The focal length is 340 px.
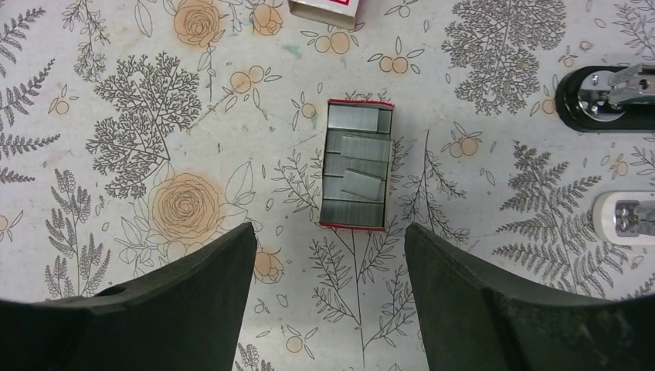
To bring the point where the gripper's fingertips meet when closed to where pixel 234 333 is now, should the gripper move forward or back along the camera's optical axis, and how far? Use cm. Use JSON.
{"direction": "back", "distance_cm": 3.2}

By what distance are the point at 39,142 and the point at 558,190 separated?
0.979ft

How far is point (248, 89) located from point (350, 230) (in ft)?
0.325

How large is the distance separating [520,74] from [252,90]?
0.509ft

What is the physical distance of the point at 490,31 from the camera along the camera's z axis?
0.192 metres

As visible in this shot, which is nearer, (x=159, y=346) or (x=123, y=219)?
(x=159, y=346)

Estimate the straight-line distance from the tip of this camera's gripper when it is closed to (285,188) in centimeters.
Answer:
5.1

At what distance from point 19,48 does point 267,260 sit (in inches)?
7.28

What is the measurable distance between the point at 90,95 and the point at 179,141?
57 millimetres

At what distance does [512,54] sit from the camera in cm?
19.2

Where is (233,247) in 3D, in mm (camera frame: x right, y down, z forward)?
(-34, 20, 117)

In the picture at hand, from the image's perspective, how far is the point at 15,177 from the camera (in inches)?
7.36

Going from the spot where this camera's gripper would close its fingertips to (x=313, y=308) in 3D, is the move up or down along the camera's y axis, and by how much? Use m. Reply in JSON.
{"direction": "down", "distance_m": 0.049}

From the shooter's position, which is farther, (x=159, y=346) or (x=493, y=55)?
(x=493, y=55)

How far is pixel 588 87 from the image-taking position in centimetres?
18.2

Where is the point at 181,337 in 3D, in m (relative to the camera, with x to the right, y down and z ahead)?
(-0.035, 0.035, 0.078)

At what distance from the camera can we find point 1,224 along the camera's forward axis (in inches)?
7.34

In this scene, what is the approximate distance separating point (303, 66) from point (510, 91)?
12.0cm

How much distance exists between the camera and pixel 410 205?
0.190 m

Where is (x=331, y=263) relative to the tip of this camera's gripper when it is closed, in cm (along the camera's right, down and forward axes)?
(0.1, 2.4, 4.0)

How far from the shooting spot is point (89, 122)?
0.617 feet

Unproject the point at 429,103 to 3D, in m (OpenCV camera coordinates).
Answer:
(0.057, -0.049, 0.191)

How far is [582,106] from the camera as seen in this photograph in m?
0.183

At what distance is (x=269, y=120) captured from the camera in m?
0.190
